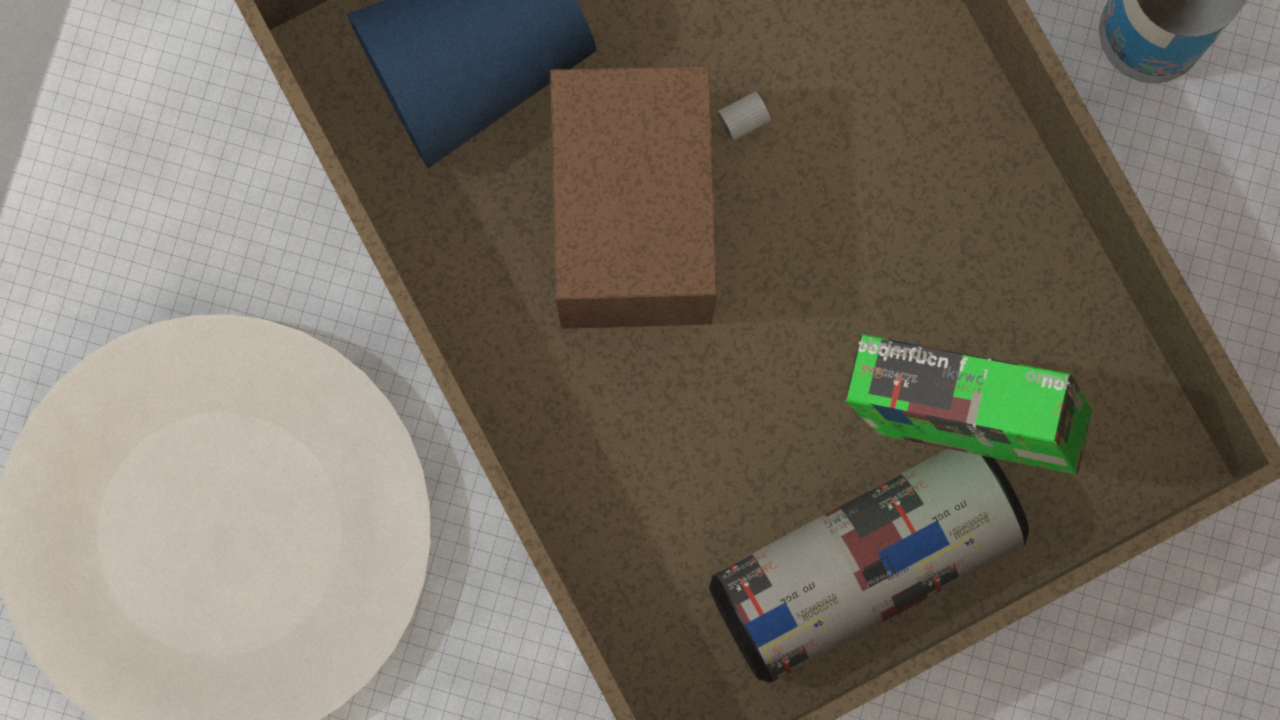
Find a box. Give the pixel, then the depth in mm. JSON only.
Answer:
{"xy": [633, 196], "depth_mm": 1170}

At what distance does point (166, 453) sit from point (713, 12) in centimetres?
31.8

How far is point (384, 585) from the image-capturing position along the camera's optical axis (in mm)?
1223

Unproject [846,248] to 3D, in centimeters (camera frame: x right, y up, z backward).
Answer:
(9.3, 5.0, -125.6)

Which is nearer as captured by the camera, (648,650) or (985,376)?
(985,376)

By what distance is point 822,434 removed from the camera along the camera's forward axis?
124.5 centimetres

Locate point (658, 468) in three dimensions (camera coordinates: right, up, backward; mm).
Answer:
(8, -48, -1243)

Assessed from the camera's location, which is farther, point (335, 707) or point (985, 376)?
point (335, 707)

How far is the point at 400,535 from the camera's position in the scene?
122.4cm

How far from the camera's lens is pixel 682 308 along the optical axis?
1.200 m

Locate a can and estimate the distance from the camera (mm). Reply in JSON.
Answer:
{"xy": [868, 560], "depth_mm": 1185}

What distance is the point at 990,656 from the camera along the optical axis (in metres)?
1.235

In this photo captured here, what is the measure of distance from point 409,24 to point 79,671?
1.037ft

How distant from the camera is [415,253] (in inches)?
49.43

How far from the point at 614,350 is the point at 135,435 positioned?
0.217 metres

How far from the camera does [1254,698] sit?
1233 millimetres

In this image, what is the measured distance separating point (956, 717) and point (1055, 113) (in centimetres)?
26.9

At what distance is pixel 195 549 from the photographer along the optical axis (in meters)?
1.237
